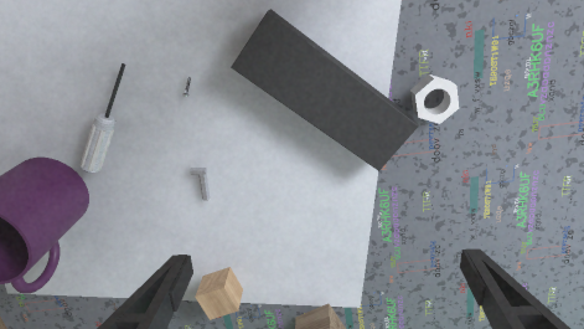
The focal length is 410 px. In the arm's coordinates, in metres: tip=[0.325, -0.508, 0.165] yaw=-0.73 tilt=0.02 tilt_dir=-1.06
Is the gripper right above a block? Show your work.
Block: at (324, 91)
Going straight down, the gripper lands at: (317, 84)
Gap right in the picture ~ 0.007 m
Gap up in the picture ~ -0.006 m
Picture right, in the arm's axes = (cos(yaw), sin(yaw)) = (cos(-0.73), sin(-0.73)) = (0.745, -0.667)
Picture up, in the arm's axes = (-sin(yaw), cos(yaw)) = (0.667, 0.745)
Move = gap right * picture right + gap up * picture up = 0.007 * (0.745, -0.667) + (-0.006) * (0.667, 0.745) = (0.001, -0.009) m
Goal = tip + move = (0.325, -0.508) + (0.001, -0.009) = (0.326, -0.517) m
Distance to move = sqrt(0.001**2 + (-0.009)**2) = 0.009 m
Lined up (within 0.02 m)? 0.009 < 0.02, so yes
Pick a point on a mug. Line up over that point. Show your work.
Mug: at (34, 211)
Going straight down, the gripper lands at: (317, 84)
Gap right in the picture ~ -0.252 m
Gap up in the picture ~ -0.094 m
Picture right, in the arm's axes = (cos(yaw), sin(yaw)) = (cos(-0.73), sin(-0.73)) = (0.745, -0.667)
Picture up, in the arm's axes = (-sin(yaw), cos(yaw)) = (0.667, 0.745)
Move = gap right * picture right + gap up * picture up = -0.252 * (0.745, -0.667) + (-0.094) * (0.667, 0.745) = (-0.250, 0.098) m
Goal = tip + move = (0.325, -0.508) + (-0.250, 0.098) = (0.075, -0.410) m
Distance to move = sqrt((-0.250)**2 + 0.098**2) = 0.269 m
Lined up already (within 0.02 m)? 0.269 >= 0.02, so no
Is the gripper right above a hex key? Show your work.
Hex key: at (202, 181)
Going straight down, the gripper lands at: (317, 84)
Gap right in the picture ~ -0.122 m
Gap up in the picture ~ -0.102 m
Picture right, in the arm's axes = (cos(yaw), sin(yaw)) = (cos(-0.73), sin(-0.73)) = (0.745, -0.667)
Picture up, in the arm's axes = (-sin(yaw), cos(yaw)) = (0.667, 0.745)
Move = gap right * picture right + gap up * picture up = -0.122 * (0.745, -0.667) + (-0.102) * (0.667, 0.745) = (-0.159, 0.005) m
Goal = tip + move = (0.325, -0.508) + (-0.159, 0.005) = (0.166, -0.503) m
Distance to move = sqrt((-0.159)**2 + 0.005**2) = 0.159 m
Lined up (within 0.02 m)? 0.159 >= 0.02, so no
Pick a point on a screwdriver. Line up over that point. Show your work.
Screwdriver: at (101, 134)
Going straight down, the gripper lands at: (317, 84)
Gap right in the picture ~ -0.207 m
Gap up in the picture ~ -0.043 m
Picture right, in the arm's axes = (cos(yaw), sin(yaw)) = (cos(-0.73), sin(-0.73)) = (0.745, -0.667)
Picture up, in the arm's axes = (-sin(yaw), cos(yaw)) = (0.667, 0.745)
Move = gap right * picture right + gap up * picture up = -0.207 * (0.745, -0.667) + (-0.043) * (0.667, 0.745) = (-0.183, 0.106) m
Goal = tip + move = (0.325, -0.508) + (-0.183, 0.106) = (0.142, -0.402) m
Distance to move = sqrt((-0.183)**2 + 0.106**2) = 0.211 m
Lined up already (within 0.02 m)? 0.211 >= 0.02, so no
